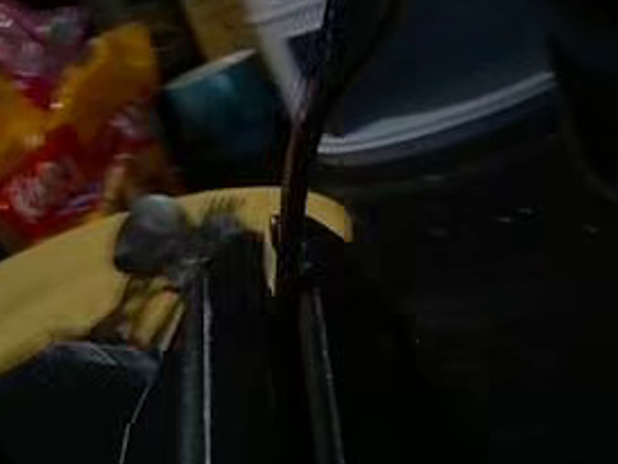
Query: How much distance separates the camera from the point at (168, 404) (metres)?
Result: Roughly 0.080 metres.
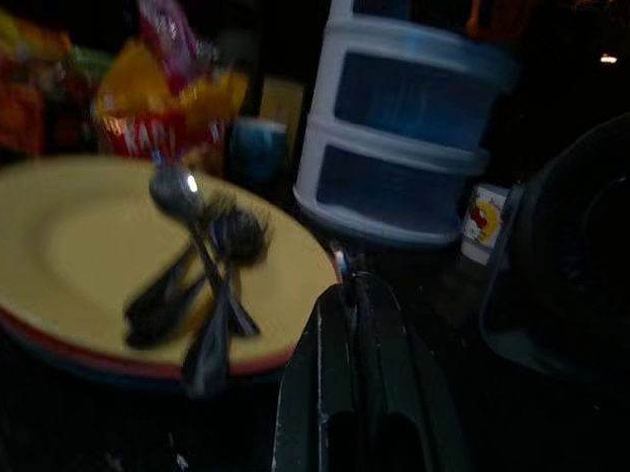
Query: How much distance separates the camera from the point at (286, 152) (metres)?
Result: Roughly 0.704 metres.
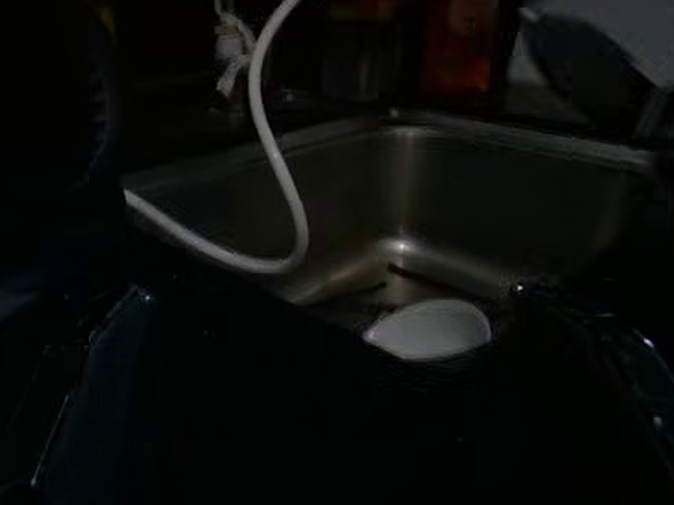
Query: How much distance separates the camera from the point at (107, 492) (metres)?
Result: Roughly 0.071 metres.
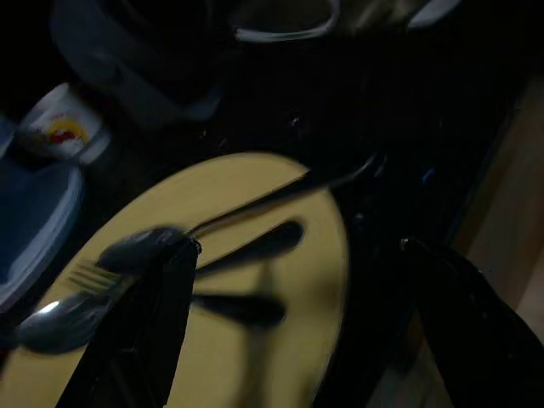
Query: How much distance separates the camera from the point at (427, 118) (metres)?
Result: Roughly 0.236 metres.
